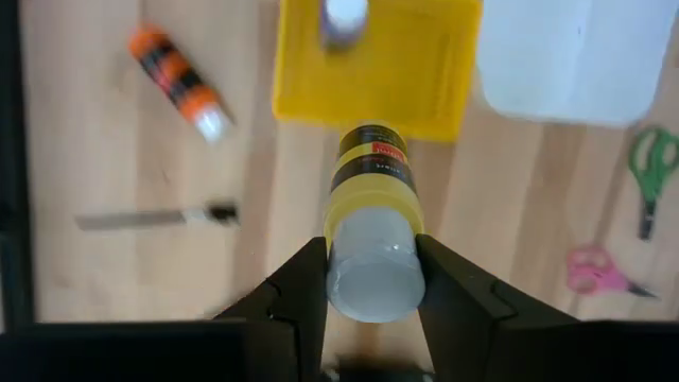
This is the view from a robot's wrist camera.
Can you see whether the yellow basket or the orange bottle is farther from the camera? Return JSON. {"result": "yellow basket"}
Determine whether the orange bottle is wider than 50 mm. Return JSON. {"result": false}
